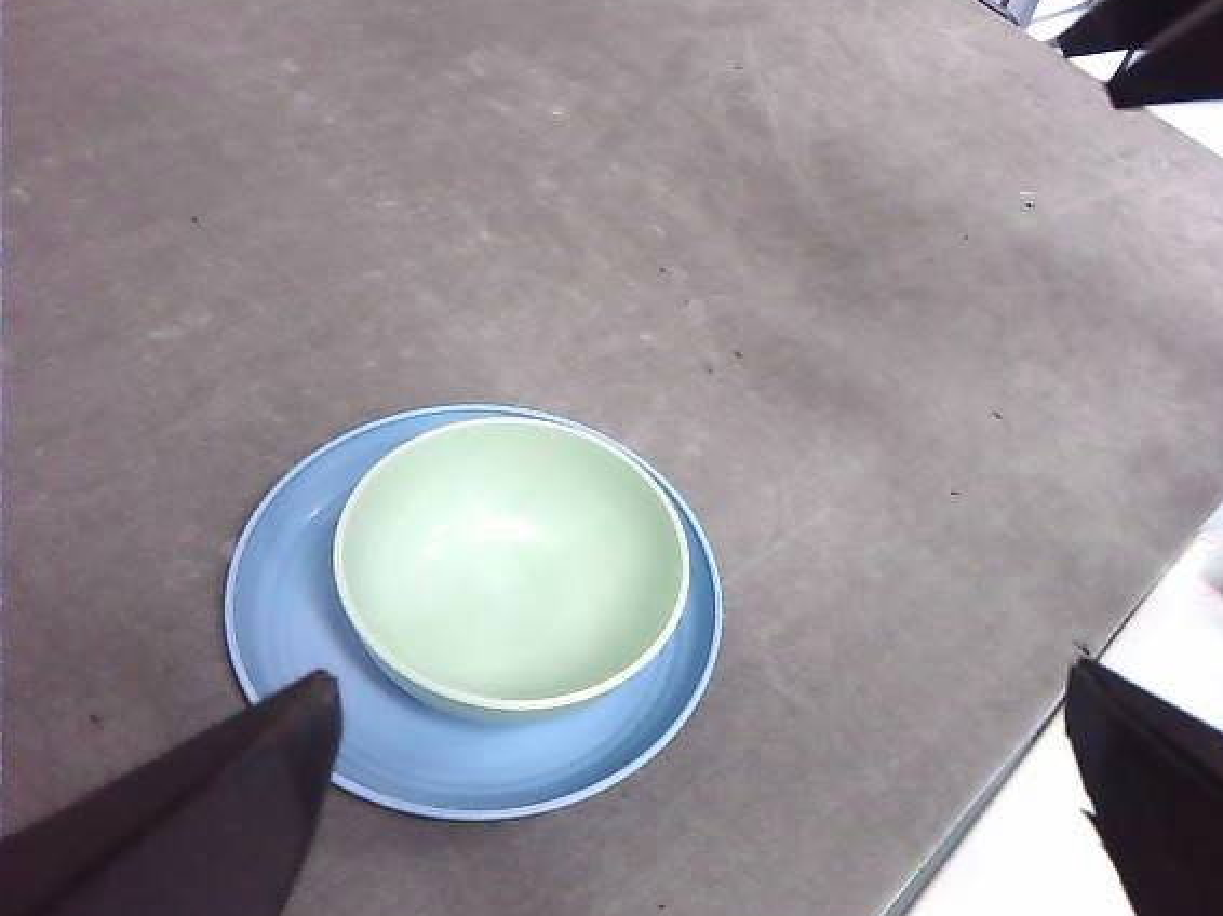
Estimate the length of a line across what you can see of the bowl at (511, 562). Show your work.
Real size: about 14.5 cm
Opposite edges: (333, 567), (688, 567)
Apparent size = 688 - 333 = 355 px
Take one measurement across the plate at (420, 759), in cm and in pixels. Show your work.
Real size: about 20.1 cm
Opposite edges: (315, 451), (639, 767)
Apparent size = sqrt((639 - 315)^2 + (767 - 451)^2) = 453 px
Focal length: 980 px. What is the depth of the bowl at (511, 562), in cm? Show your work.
Depth = focal length * real size / apparent size = 980 * 14.5 / 355 = 40.0 cm
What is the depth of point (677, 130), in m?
0.730
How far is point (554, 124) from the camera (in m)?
0.698
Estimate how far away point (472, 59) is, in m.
0.726
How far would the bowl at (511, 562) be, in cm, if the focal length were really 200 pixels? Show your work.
Depth = focal length * real size / apparent size = 200 * 14.5 / 355 = 8.2 cm
